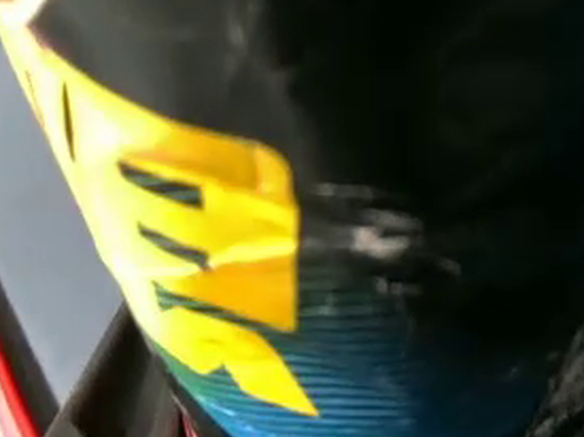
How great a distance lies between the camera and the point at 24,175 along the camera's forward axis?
0.867 ft

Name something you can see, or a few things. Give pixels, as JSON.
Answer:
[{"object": "chip can", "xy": [330, 298]}]

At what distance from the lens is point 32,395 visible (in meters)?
0.216

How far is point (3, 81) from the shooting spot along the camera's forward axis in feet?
0.953

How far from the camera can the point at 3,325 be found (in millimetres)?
234

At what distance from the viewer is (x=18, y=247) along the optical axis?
0.814 feet
